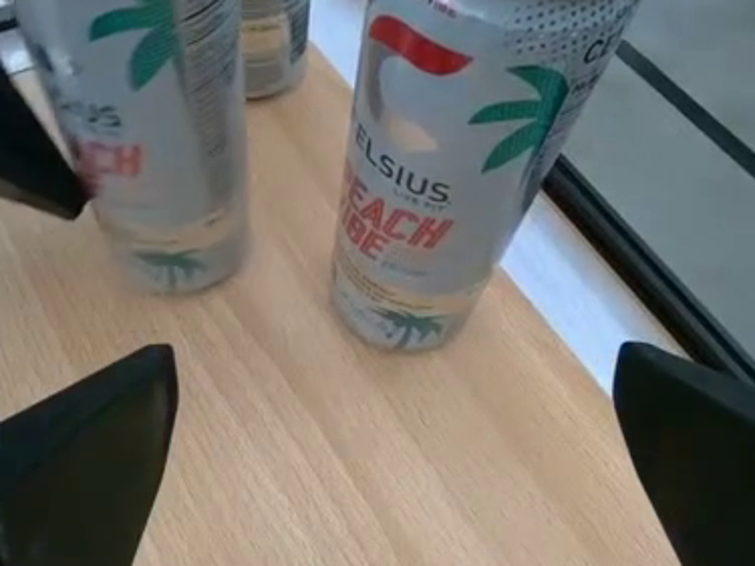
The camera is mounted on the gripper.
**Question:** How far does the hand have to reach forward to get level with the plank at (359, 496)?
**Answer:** Approximately 8.5 cm.

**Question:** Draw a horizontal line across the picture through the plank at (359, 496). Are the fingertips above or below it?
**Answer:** Above.

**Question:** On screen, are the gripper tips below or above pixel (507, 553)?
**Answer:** Above.

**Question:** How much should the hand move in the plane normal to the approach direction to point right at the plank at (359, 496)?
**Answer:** Left: 0.3 cm; down: 9.4 cm.

